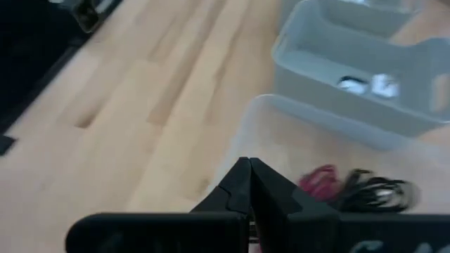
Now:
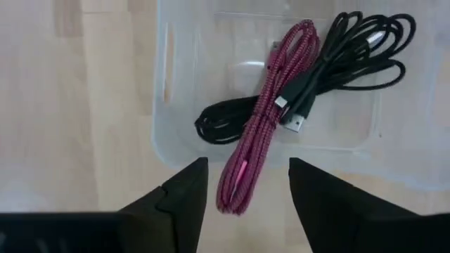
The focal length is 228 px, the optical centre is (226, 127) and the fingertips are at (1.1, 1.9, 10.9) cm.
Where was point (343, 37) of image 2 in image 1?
[356, 185]
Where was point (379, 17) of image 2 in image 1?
[383, 179]
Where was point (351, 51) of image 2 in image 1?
[363, 201]
